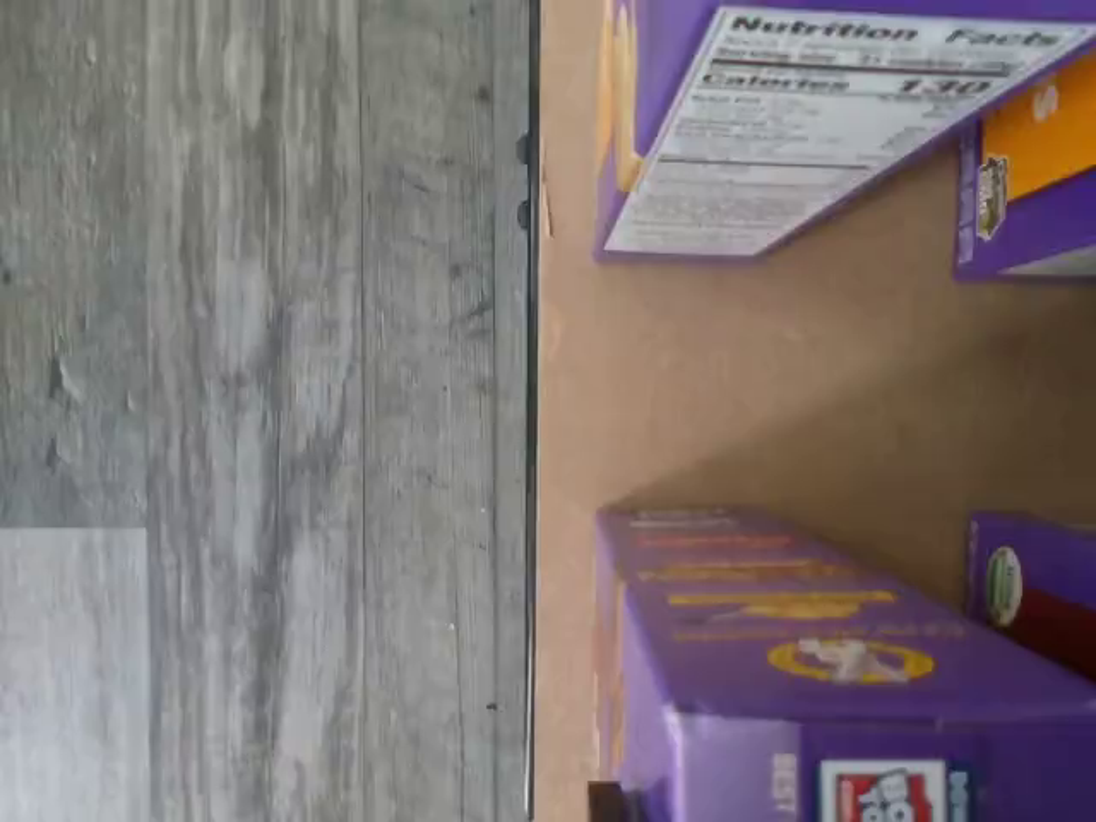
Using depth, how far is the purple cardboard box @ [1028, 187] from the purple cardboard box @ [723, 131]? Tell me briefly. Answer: About 137 mm.
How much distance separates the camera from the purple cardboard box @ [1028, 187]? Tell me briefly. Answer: About 257 mm.
